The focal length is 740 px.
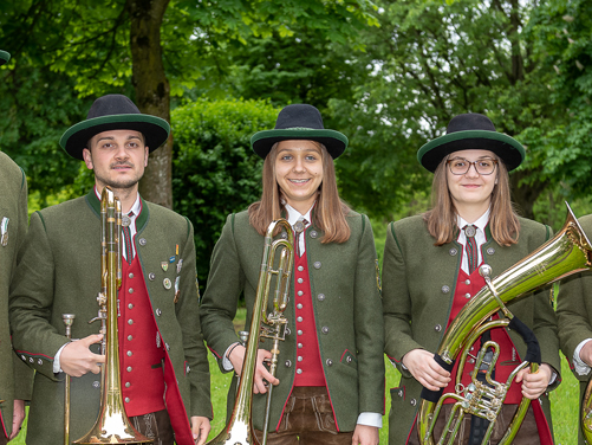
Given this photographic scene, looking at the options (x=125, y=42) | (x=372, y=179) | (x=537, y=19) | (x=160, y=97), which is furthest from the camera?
(x=372, y=179)

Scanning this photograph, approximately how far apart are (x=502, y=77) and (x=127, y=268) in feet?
79.0

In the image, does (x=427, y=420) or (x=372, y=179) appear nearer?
(x=427, y=420)

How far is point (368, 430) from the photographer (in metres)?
3.88

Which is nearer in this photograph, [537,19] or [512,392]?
[512,392]

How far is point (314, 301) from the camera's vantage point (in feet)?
13.0

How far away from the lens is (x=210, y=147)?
12.9 metres

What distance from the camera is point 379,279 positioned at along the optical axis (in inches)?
164

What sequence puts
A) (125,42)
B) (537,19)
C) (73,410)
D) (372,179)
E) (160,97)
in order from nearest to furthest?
(73,410), (160,97), (125,42), (537,19), (372,179)

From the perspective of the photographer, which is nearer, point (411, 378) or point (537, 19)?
point (411, 378)

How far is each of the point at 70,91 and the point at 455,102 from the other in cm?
1332

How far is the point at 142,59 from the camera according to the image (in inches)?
355

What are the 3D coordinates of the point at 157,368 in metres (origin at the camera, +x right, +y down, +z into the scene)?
(-0.73, 0.77, 3.91)

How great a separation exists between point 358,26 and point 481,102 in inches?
672

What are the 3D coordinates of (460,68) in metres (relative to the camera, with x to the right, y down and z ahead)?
(5.88, -5.52, 26.30)

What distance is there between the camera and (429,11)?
24.8 m

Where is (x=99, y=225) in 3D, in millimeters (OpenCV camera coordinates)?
(-1048, 16, 3939)

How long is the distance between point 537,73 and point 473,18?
3195mm

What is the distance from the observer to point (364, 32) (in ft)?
81.8

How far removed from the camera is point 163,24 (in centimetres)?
1079

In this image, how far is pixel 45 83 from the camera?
20.8 meters

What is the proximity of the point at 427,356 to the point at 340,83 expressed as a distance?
24497 mm

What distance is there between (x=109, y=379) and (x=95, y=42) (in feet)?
28.5
